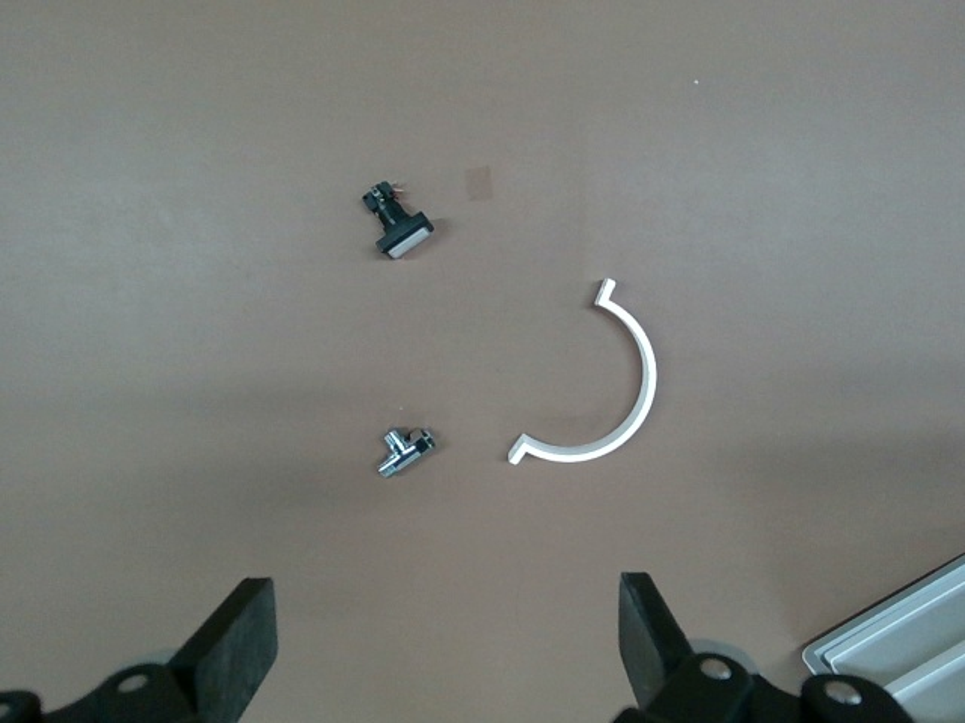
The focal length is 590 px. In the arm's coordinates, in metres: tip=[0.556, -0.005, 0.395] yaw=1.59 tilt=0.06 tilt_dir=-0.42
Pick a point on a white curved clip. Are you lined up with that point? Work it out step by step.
White curved clip: pixel (528, 445)
Where the gripper would land: (487, 372)
Error right in the image ≈ 0.038 m
Error up in the image ≈ -0.067 m
Image right, in the arm's axes = (cos(yaw), sin(yaw)) = (cos(1.59), sin(1.59)) = (-0.019, 1.000)
Image up, in the arm's axes = (-sin(yaw), cos(yaw)) = (-1.000, -0.019)
Move = error right × image right + error up × image up = 0.038 × (-0.019, 1.000) + (-0.067) × (-1.000, -0.019) = (0.066, 0.039) m
New position = tip + move = (0.556, -0.005) + (0.066, 0.039) = (0.622, 0.034) m
Distance to move = √(0.066² + 0.039²) = 0.077 m
Lined up (within 0.02 m)? 0.077 ≥ 0.02, so no
